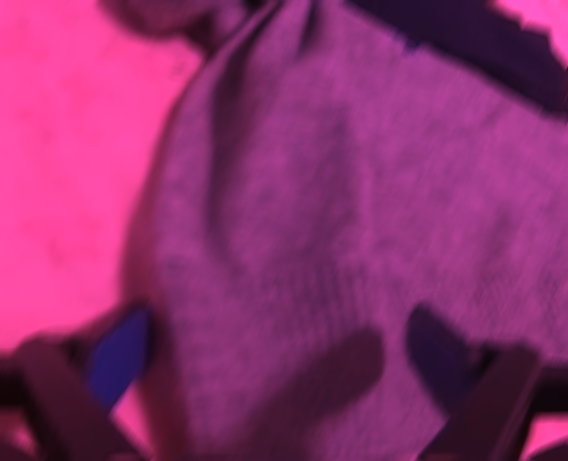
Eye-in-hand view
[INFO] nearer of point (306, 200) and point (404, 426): point (404, 426)
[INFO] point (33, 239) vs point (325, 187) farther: point (325, 187)
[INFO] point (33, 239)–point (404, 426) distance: 120 mm
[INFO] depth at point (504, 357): 92 mm
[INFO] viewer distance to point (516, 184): 293 mm
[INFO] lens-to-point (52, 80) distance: 177 mm
